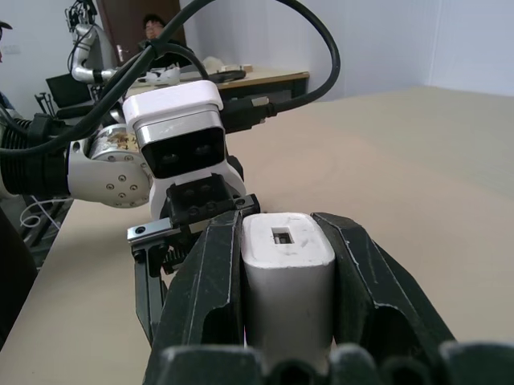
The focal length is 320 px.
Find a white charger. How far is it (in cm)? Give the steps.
Position in the image: (288, 273)
Endpoints: (246, 291), (333, 291)
Size in pixels = 333 - 246 = 87 px
Actual size: about 2.0 cm
Distance from the camera = focal length * actual size / size in pixels = 320 * 2.0 / 87 = 7.4 cm
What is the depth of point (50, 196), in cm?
25.5
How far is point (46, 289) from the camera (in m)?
0.243
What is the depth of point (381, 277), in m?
0.063
